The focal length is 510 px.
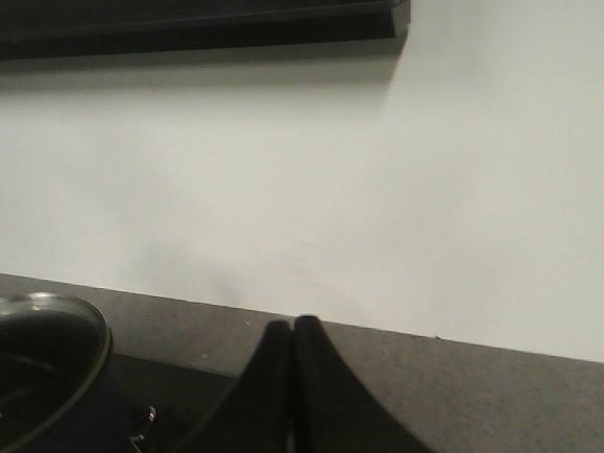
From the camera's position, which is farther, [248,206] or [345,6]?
[248,206]

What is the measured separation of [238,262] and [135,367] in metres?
0.15

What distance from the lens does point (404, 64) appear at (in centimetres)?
41.2

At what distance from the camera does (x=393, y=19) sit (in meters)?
0.33

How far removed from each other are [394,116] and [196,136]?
19.9cm

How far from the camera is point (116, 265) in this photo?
64.5 cm

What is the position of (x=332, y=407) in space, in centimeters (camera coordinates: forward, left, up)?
(7.7, -0.4, -2.7)

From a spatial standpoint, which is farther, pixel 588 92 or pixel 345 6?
pixel 588 92

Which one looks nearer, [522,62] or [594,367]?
[522,62]

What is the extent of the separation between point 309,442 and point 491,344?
49.0 centimetres

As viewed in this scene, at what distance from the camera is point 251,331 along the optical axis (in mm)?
564

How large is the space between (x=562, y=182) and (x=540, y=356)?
168 mm

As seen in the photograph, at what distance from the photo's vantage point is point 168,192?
55.6 centimetres

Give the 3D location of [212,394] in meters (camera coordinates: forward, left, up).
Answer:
(0.485, 0.084, -0.157)

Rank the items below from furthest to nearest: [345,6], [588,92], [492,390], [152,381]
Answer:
[152,381] > [492,390] > [588,92] > [345,6]

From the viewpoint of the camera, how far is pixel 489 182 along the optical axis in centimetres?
43.7

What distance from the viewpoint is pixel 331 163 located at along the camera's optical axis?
1.562 ft

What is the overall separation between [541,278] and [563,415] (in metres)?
0.12

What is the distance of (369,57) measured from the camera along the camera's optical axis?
16.49 inches

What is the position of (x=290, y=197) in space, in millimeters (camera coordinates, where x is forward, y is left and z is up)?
(508, 11, 29)

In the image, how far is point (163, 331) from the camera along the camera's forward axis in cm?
58.4

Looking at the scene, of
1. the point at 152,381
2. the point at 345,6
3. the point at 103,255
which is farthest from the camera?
the point at 103,255

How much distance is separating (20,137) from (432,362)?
0.51 metres
